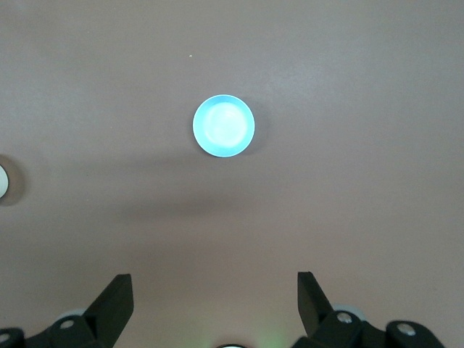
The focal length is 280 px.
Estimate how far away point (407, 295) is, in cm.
64.9
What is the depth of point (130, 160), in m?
0.612
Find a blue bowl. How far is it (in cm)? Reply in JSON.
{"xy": [224, 126], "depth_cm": 58.3}
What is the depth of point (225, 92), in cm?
57.1
